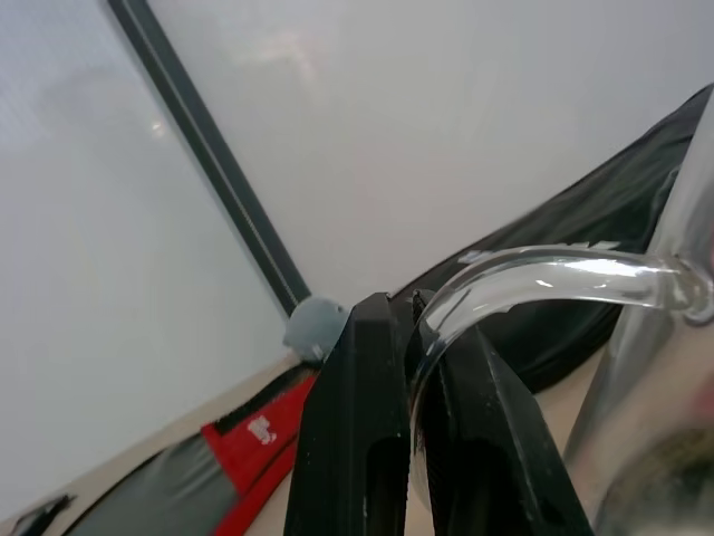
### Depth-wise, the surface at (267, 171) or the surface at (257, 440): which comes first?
surface at (257, 440)

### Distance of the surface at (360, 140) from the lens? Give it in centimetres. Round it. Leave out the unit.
74

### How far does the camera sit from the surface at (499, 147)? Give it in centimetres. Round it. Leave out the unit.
78

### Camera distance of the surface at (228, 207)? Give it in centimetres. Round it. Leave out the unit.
73

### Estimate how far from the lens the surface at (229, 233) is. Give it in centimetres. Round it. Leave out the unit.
74

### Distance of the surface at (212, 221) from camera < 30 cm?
No

